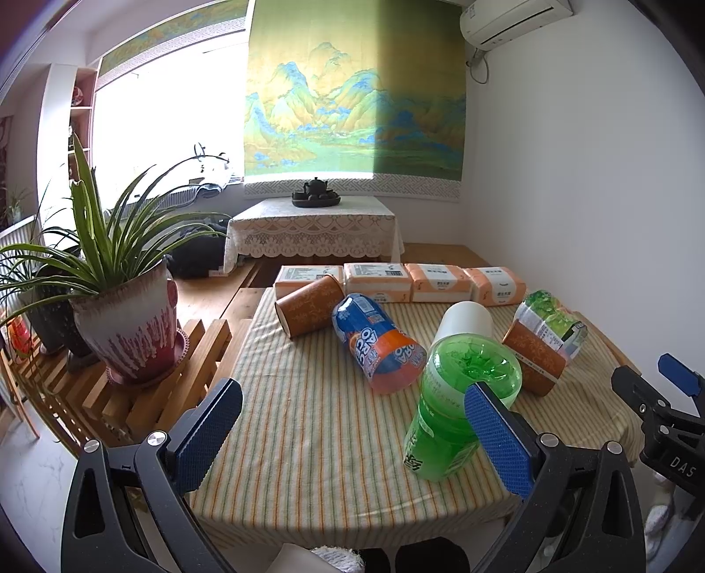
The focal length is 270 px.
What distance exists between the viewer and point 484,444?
8.7cm

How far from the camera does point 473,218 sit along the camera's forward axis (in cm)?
171.6

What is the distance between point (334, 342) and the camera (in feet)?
1.195

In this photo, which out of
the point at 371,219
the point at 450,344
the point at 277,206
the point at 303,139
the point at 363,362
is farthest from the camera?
the point at 303,139

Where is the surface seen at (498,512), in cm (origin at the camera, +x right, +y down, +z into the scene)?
(13.6, 20.1, 17.0)

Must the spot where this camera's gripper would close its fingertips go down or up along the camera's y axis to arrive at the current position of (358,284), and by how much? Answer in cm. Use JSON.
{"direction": "up", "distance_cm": 6.1}

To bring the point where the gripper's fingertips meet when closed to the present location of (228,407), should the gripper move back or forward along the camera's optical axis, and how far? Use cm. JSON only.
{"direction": "back", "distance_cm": 3.7}

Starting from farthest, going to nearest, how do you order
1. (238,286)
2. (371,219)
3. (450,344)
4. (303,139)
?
(303,139) → (238,286) → (371,219) → (450,344)

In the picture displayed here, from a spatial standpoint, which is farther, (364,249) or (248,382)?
(364,249)

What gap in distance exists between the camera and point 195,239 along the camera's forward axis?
3.867 feet

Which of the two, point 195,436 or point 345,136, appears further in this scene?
point 345,136

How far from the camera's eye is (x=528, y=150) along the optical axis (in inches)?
40.67

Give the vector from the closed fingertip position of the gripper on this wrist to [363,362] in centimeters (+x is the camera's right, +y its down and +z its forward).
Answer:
(1.0, 2.9, 14.4)

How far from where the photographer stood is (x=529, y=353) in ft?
0.842

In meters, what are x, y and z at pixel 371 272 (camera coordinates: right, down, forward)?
(0.030, -0.048, 0.460)

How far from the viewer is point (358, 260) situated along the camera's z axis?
117.5 cm

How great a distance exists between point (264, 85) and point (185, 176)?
127.4 cm

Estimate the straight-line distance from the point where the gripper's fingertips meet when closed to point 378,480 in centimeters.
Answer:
13.4

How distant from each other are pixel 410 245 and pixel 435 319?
1.456m

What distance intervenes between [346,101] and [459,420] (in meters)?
1.805

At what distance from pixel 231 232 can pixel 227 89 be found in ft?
5.242

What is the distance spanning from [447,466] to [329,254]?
102.8cm

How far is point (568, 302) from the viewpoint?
91.2 cm

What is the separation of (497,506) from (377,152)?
1792 millimetres

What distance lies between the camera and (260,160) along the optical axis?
1.515 metres

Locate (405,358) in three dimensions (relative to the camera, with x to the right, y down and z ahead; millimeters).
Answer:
(50, 57, 259)

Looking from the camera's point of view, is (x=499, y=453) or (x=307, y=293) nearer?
(x=499, y=453)
